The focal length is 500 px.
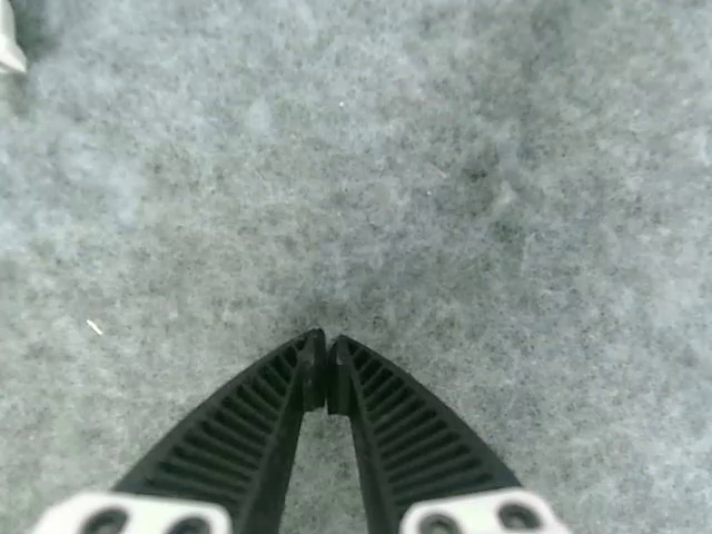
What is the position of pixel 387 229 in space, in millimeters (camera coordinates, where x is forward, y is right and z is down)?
(126, 9, -8)

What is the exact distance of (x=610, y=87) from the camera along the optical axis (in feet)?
0.419

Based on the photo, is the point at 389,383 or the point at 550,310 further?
the point at 550,310

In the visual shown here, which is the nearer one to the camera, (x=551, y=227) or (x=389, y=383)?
(x=389, y=383)

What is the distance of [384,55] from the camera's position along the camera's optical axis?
0.123 meters

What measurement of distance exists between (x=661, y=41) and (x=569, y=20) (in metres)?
0.025

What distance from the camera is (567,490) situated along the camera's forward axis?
0.135 meters

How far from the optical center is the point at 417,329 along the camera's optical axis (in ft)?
0.422

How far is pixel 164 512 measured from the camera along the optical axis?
7.0 centimetres

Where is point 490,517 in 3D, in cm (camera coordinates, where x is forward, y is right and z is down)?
(7.1, 2.0, 3.6)

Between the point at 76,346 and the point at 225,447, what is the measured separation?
2.28 inches

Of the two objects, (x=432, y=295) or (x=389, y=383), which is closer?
(x=389, y=383)

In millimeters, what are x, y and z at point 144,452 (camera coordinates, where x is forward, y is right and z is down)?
(125, -51, 47)

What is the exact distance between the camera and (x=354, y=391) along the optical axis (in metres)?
0.105

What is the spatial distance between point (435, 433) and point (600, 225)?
0.074 metres

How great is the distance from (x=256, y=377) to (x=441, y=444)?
39 millimetres

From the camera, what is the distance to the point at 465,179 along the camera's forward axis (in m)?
0.126

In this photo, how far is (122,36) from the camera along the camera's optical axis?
0.117m

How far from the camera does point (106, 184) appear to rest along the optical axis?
4.70 inches

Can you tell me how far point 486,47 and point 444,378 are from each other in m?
0.083

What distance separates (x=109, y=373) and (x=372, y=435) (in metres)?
0.069
